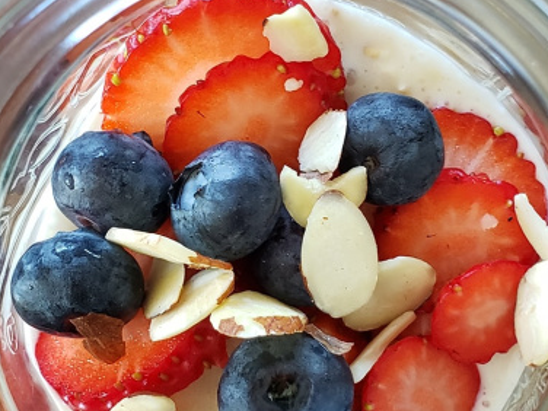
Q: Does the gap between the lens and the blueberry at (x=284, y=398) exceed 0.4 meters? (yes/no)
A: no
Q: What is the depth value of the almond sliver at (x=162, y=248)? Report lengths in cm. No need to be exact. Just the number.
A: 20
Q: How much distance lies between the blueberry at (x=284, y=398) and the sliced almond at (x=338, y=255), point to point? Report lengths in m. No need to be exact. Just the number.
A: 0.02
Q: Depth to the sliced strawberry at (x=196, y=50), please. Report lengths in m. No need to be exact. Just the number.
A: 0.22
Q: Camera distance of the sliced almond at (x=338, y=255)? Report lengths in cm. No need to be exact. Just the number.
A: 20
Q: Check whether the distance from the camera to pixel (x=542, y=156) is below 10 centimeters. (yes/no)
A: no
